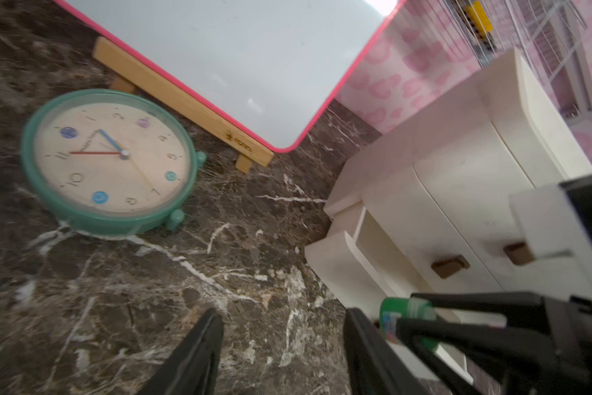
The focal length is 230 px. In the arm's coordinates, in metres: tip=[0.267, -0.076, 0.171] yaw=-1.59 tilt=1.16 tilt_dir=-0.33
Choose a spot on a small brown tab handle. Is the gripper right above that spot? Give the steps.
Small brown tab handle: at (448, 266)
Spot straight below the gripper: (183, 338)
Gap right in the image: about 0.281 m
Gap up in the image: about 0.074 m
Image right, in the arm's axes = (cos(yaw), sin(yaw)) = (cos(-1.59), sin(-1.59)) = (-0.019, -1.000)
Image up, in the arm's axes = (-sin(yaw), cos(yaw)) = (1.000, -0.019)
Move = gap right * image right + gap up * image up = 0.281 * (-0.019, -1.000) + 0.074 * (1.000, -0.019) = (0.069, -0.282) m
Target = tip + move = (0.267, -0.076) + (0.069, -0.282) = (0.336, -0.358) m
Length of the move = sqrt(0.069^2 + (-0.282)^2) = 0.290 m
Lined up (within 0.02 m)? 0.290 >= 0.02, so no
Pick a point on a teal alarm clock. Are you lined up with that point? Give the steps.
Teal alarm clock: at (111, 159)
Spot straight below the gripper: (183, 338)
Gap right in the image: about -0.098 m
Gap up in the image: about 0.120 m
Image right, in the arm's axes = (cos(yaw), sin(yaw)) = (cos(-1.59), sin(-1.59)) = (-0.019, -1.000)
Image up, in the arm's axes = (-sin(yaw), cos(yaw)) = (1.000, -0.019)
Move = gap right * image right + gap up * image up = -0.098 * (-0.019, -1.000) + 0.120 * (1.000, -0.019) = (0.122, 0.096) m
Target = tip + move = (0.267, -0.076) + (0.122, 0.096) = (0.389, 0.020) m
Length of the move = sqrt(0.122^2 + 0.096^2) = 0.155 m
Lined up (within 0.02 m)? 0.155 >= 0.02, so no
